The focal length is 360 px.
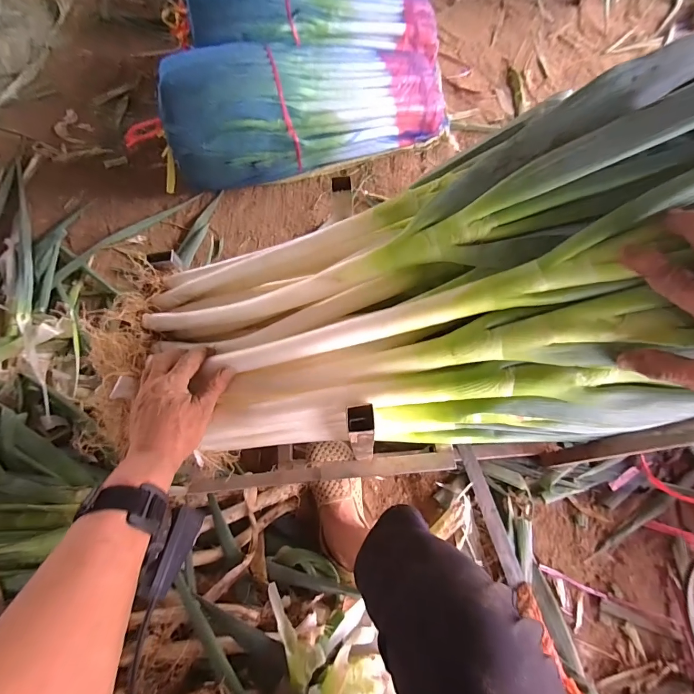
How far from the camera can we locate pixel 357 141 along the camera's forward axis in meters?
0.985

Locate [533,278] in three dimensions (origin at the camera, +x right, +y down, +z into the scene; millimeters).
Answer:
(154, -57, 299)

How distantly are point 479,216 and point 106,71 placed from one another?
64.78 inches

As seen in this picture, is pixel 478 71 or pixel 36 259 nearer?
pixel 36 259

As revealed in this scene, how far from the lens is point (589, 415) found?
0.336 m

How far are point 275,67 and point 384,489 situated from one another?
0.982 meters

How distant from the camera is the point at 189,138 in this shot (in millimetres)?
836

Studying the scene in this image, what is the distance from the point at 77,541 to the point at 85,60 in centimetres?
176.3

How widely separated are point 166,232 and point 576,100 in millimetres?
998

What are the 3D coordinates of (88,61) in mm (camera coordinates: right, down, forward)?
(-938, -1033, 1314)

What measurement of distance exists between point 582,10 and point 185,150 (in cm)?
156.3

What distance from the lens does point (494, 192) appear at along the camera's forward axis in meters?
0.312

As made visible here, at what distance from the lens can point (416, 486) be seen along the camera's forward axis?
0.713 metres

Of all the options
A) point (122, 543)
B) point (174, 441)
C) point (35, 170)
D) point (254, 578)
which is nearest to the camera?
point (122, 543)

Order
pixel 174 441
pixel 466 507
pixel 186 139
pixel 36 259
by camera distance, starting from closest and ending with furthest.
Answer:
1. pixel 174 441
2. pixel 466 507
3. pixel 186 139
4. pixel 36 259

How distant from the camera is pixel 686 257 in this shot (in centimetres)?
26.9

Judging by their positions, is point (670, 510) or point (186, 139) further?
point (186, 139)

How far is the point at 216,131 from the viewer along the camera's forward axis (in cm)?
85.0

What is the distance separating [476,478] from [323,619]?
14.00 inches

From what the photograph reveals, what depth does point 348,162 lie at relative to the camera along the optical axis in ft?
3.424

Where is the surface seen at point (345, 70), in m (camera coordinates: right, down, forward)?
(-0.005, -0.704, 0.925)

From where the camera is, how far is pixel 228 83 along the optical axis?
2.725 ft

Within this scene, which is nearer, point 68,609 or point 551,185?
point 68,609
